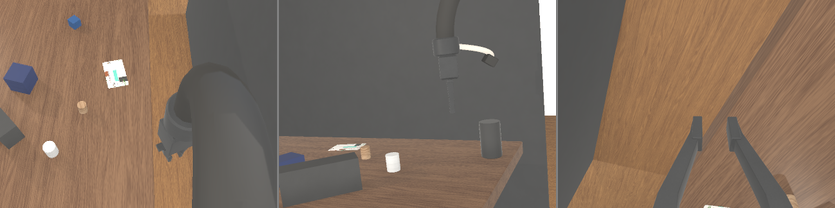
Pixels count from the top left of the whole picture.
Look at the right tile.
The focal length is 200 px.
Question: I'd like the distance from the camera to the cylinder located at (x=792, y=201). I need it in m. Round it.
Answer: Maybe 0.31 m.

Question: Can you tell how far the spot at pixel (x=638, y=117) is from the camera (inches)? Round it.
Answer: Somewhere near 54 in.

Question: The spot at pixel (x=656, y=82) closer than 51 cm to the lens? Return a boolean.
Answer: false

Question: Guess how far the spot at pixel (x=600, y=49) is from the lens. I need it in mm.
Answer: That's 831 mm.

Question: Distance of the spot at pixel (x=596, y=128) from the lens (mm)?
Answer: It's 1320 mm away.

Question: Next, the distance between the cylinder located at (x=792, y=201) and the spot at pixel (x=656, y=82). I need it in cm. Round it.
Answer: Just about 101 cm.

